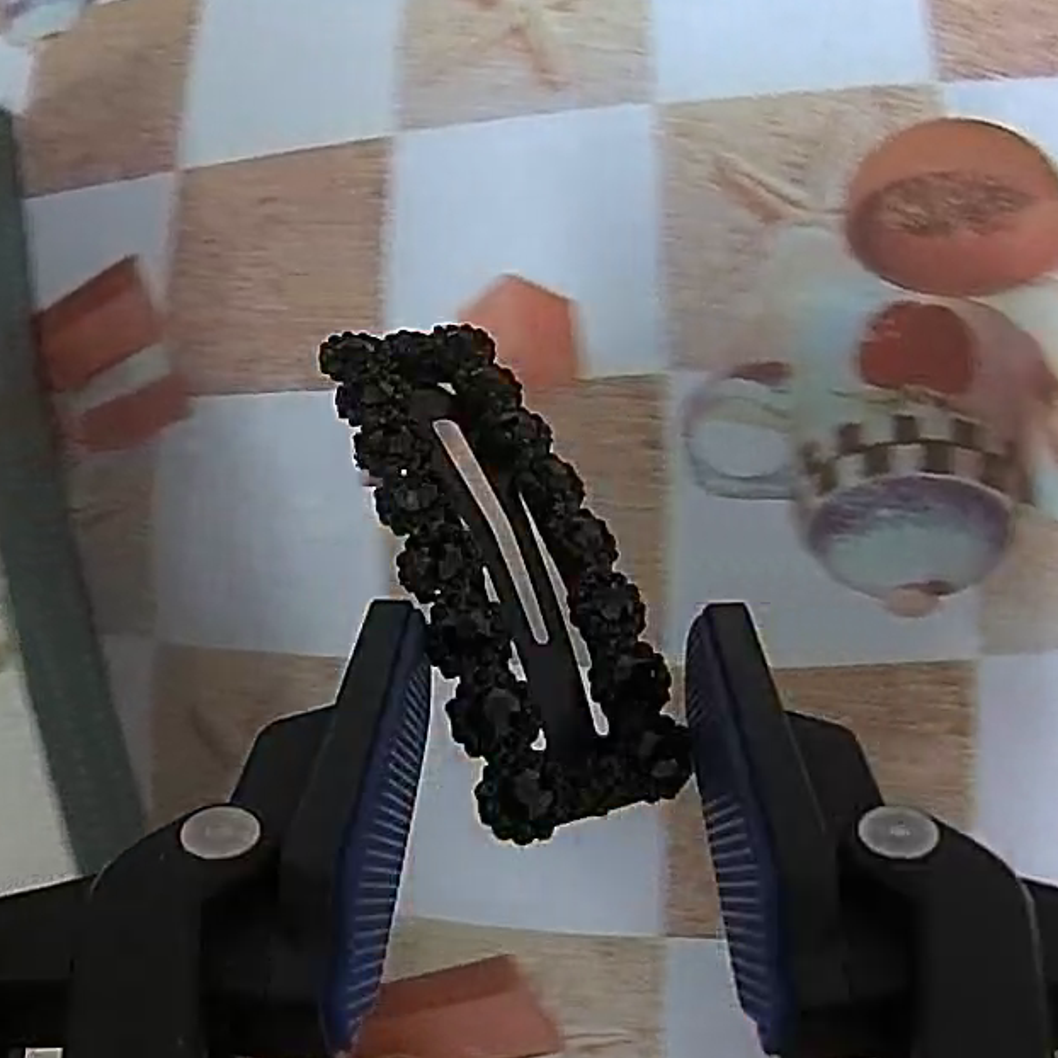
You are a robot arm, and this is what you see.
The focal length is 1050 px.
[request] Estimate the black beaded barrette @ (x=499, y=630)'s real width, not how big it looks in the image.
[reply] about 2.7 cm
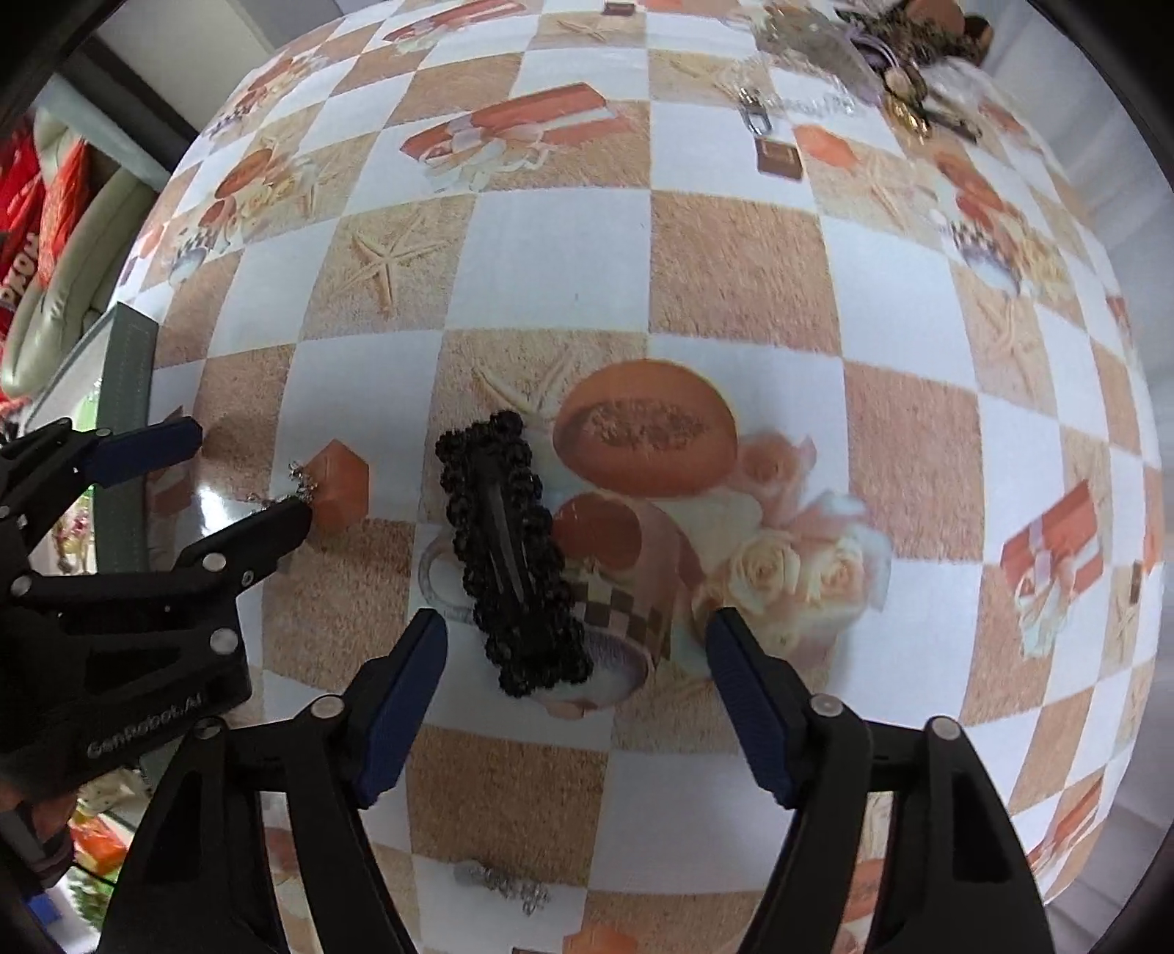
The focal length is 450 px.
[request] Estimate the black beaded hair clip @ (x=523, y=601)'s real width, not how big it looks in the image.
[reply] about 2.7 cm
